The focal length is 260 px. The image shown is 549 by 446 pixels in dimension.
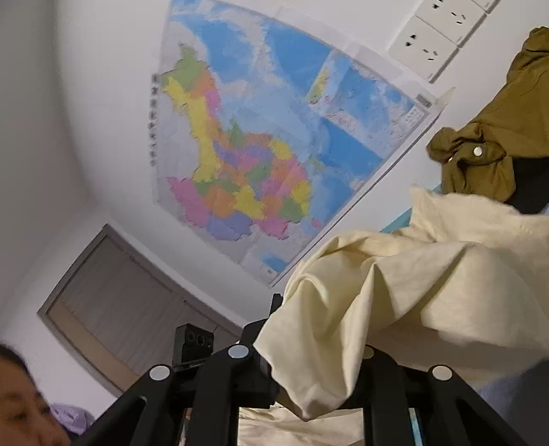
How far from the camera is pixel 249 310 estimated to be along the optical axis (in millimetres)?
1433

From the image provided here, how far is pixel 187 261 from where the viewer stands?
1.381 meters

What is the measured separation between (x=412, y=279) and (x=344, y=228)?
0.567m

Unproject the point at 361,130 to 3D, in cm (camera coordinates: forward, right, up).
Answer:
(44.8, 16.0, 17.6)

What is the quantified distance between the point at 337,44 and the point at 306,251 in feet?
1.915

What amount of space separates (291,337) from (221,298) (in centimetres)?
155.9

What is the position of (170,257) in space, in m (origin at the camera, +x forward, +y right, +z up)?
(1.484, -0.632, -0.199)

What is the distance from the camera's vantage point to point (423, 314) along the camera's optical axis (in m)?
0.090

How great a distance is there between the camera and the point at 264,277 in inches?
41.37

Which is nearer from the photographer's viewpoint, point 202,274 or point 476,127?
point 476,127

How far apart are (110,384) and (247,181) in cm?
158.9

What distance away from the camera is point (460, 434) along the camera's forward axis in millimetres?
34

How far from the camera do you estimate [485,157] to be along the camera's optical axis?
0.256m

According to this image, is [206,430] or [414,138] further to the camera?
[414,138]

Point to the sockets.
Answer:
(445, 20)

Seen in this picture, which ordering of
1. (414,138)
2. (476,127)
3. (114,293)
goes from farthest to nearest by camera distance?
(114,293) > (414,138) > (476,127)

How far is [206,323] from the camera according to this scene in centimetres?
162.6

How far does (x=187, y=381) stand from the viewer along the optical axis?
70mm

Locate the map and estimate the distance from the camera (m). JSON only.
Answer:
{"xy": [264, 142], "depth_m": 0.580}
